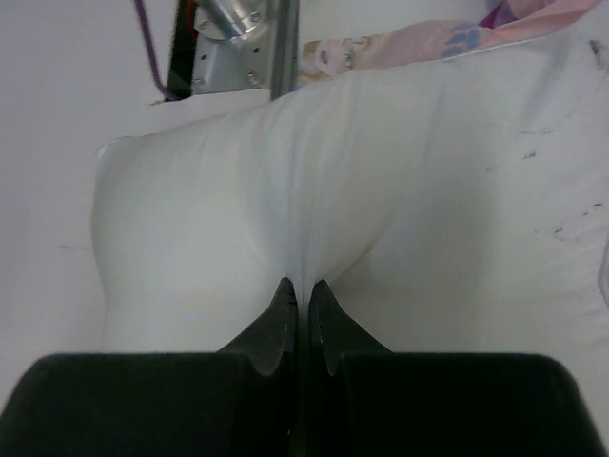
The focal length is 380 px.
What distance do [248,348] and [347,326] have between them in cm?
2.7

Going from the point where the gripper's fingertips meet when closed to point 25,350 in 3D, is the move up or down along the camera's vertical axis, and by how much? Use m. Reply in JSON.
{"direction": "down", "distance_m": 0.101}

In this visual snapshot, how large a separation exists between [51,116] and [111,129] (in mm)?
95

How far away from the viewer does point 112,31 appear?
42.5 centimetres

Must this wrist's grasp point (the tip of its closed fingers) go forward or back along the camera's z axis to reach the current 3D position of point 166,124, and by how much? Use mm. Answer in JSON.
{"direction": "forward", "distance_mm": 234}

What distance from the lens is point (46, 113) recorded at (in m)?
0.439

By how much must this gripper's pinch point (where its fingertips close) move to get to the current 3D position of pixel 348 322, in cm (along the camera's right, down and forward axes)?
(1.3, 0.0, -5.1)

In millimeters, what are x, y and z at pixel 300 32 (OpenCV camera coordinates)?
(-6, -192, 352)

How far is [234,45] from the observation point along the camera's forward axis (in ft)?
1.204

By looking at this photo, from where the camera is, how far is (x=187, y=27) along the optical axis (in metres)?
0.392

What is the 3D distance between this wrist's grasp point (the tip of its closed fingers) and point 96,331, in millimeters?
313

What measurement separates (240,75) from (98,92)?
0.182 m

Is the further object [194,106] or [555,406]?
[194,106]

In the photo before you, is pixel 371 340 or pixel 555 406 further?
pixel 371 340

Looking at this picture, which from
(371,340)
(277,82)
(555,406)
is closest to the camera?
(555,406)

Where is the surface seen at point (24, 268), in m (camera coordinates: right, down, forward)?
(-0.318, 0.039, 0.415)

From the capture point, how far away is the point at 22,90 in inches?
17.98

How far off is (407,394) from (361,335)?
2.33 inches

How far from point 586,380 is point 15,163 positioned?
0.589 metres

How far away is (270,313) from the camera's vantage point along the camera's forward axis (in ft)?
0.343

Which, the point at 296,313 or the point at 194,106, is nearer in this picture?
the point at 296,313

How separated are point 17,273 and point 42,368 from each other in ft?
1.607

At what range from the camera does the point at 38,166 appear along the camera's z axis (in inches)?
16.94

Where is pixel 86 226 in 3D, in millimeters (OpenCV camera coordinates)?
(-237, -8, 396)

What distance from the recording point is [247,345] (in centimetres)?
8.3

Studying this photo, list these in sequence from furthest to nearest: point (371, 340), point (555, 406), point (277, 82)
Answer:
point (277, 82)
point (371, 340)
point (555, 406)

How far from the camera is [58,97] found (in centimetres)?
43.6
